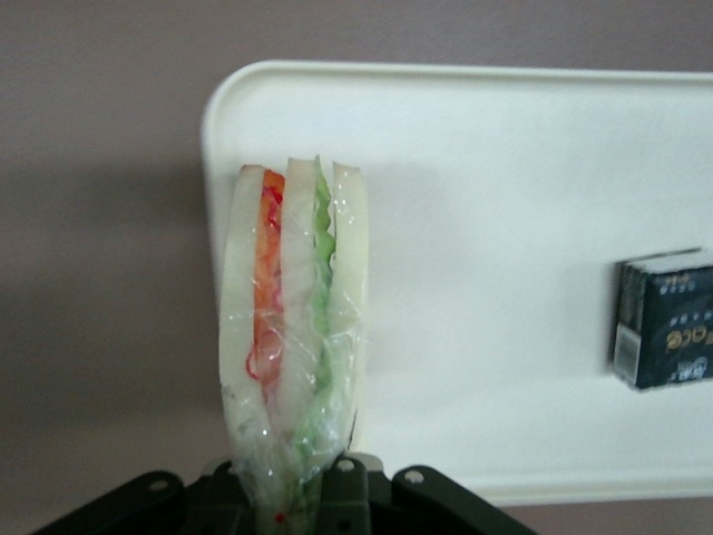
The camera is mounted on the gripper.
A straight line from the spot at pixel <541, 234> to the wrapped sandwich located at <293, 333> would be 17 centimetres long.
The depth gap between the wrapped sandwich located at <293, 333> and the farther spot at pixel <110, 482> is 15 centimetres.
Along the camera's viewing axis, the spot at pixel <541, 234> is 24 centimetres out.
